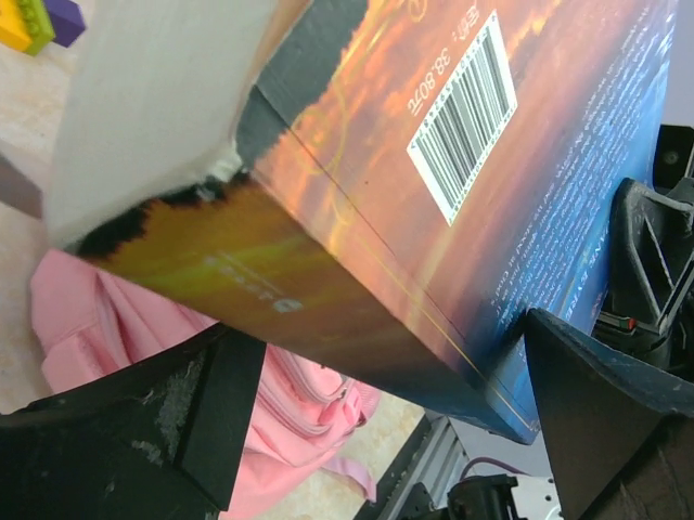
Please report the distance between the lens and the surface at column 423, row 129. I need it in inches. 2.8 inches
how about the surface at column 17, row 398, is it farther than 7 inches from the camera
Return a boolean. true
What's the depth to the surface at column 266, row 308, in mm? 78 millimeters
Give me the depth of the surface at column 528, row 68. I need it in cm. 9.0 centimeters
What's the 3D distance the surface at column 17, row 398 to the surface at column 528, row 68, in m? 0.355 meters
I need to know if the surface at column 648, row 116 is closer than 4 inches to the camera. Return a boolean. false
